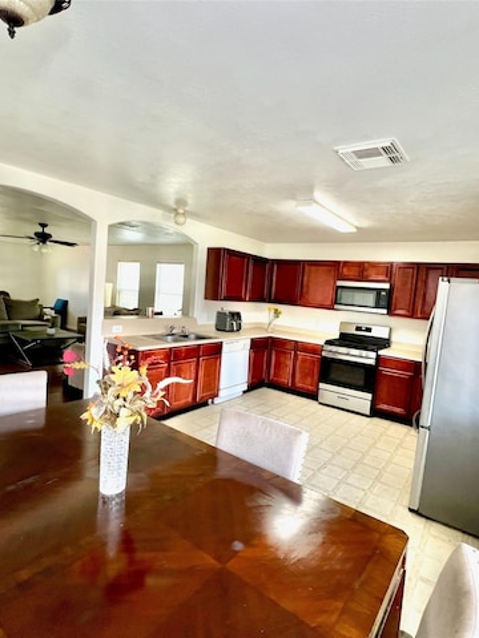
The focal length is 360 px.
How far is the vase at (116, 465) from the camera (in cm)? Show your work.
Opposite edges: (115, 428), (112, 496)
Real size ≈ 23.0 cm
Size in the image = √((115 − 112)² + (496 − 428)²) = 68 px
Distance = focal length × real size ÷ size in the image = 360 × 23.0 ÷ 68 = 121.8 cm
